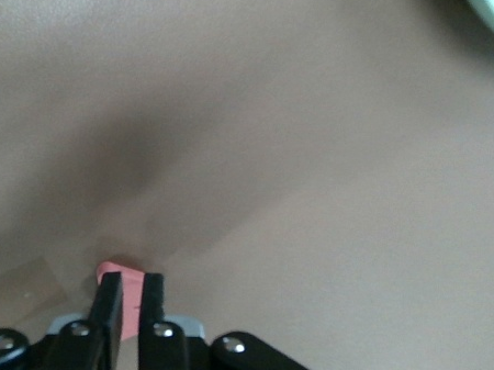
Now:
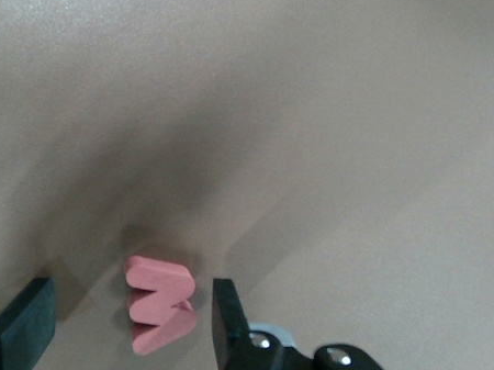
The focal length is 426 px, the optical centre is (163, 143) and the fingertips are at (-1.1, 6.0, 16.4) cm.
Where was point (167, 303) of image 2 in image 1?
[131, 305]
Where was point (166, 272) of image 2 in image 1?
[132, 279]
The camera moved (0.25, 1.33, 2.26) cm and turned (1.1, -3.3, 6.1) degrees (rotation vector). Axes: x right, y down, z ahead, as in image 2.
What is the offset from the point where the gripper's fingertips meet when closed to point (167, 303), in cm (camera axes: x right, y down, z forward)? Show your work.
Match in image 1: (131, 305)
Lens distortion: small, but the point shifts too little to triangulate reliably
Estimated depth: about 14.9 cm
Right of the camera = (x - centre x) * depth / focal length = (167 - 163) * 14.9 / 426 = 0.1 cm
Down from the camera = (y - centre y) * depth / focal length = (303 - 143) * 14.9 / 426 = 5.6 cm
Offset = (right, down, depth) - fingertips = (0.1, 5.6, 14.9) - (-1.1, 6.0, 16.4) = (1.2, -0.4, -1.5) cm
Between the fingers? yes
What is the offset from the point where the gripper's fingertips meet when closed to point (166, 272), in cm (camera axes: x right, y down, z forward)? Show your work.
Match in image 1: (132, 279)
Lens distortion: small
Without the rotation = (132, 279) rotated by (-1.1, 3.3, -6.1) degrees = (172, 289)
Disparity in y = 289 - 272 = 17 px
Pixels from centre = 289 - 143 = 146 px
Depth = (focal length * move down - pixels from centre * move ahead) / disparity = (426 * 1.33 - 146 * 2.26) / 17 = (566.58 - 329.96) / 17 = 236.62 / 17 = 13.9 cm
Right of the camera = (x - centre x) * depth / focal length = (166 - 163) * 13.9 / 426 = 0.1 cm
Down from the camera = (y - centre y) * depth / focal length = (272 - 143) * 13.9 / 426 = 4.2 cm
Offset = (right, down, depth) - fingertips = (0.1, 4.2, 13.9) - (-1.1, 6.0, 16.4) = (1.2, -1.8, -2.5) cm
Between the fingers? no
